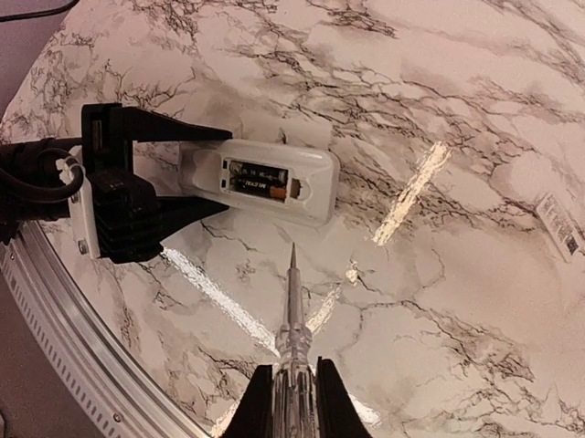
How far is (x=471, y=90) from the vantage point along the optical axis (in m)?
0.212

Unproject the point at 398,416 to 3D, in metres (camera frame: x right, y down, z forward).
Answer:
(0.086, 0.152, 0.196)

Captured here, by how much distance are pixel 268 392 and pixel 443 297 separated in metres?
0.174

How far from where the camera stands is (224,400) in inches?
9.16

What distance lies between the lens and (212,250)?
25.1 cm

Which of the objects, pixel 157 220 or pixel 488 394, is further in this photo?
pixel 488 394

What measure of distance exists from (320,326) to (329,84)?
0.628ft

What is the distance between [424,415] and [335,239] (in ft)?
0.513

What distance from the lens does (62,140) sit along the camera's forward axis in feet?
0.563

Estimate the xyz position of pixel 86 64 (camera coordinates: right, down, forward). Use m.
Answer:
(-0.276, -0.211, 0.341)

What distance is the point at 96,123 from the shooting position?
161 mm

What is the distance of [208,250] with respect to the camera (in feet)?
0.828

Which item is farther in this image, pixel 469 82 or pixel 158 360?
pixel 158 360

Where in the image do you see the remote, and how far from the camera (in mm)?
(315, 187), 187 mm

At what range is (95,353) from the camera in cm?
27.4

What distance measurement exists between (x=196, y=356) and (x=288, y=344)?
7.25 inches

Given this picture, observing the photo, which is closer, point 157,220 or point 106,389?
point 157,220

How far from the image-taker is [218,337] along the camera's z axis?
9.49 inches
